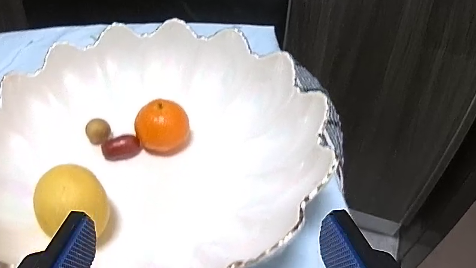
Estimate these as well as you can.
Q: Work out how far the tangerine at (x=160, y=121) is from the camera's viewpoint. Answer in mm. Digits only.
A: 300
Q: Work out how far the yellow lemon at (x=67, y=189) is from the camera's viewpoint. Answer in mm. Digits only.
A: 223
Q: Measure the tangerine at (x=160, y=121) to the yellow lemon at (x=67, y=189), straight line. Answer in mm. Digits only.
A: 102
